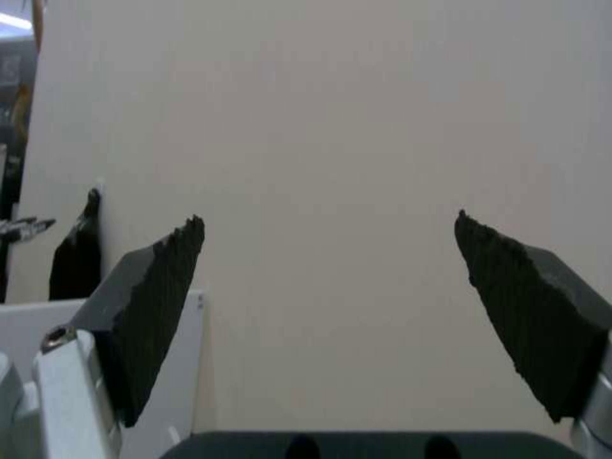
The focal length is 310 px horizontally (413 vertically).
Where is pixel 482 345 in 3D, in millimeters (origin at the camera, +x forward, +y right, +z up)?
(645, 371, -182)

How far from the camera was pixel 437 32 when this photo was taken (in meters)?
0.702

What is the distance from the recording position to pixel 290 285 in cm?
83.3

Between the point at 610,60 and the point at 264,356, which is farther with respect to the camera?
the point at 264,356

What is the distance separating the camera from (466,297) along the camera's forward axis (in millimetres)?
659

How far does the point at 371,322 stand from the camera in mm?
742

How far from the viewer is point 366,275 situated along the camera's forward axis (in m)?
0.751

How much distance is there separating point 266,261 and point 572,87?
73.4 centimetres

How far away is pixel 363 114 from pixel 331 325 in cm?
40.4

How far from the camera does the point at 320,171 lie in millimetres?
809

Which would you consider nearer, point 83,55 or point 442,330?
point 442,330

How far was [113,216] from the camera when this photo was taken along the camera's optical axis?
112.7 centimetres

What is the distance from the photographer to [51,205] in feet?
4.231

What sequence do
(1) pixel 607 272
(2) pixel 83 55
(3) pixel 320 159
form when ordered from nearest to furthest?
(1) pixel 607 272
(3) pixel 320 159
(2) pixel 83 55

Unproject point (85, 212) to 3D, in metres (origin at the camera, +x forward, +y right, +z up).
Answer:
(1.128, -0.804, 0.046)

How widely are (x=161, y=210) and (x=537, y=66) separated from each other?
1.051 meters

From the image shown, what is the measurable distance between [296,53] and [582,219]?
706mm

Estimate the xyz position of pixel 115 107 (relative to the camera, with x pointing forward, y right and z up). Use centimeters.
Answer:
(114.9, -70.8, 34.1)

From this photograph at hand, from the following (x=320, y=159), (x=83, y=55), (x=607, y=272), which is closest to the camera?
(x=607, y=272)

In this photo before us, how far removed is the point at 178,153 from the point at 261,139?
1.027ft

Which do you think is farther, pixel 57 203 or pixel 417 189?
pixel 57 203

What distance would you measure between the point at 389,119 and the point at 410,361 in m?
0.427

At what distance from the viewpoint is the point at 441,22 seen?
70.0 centimetres
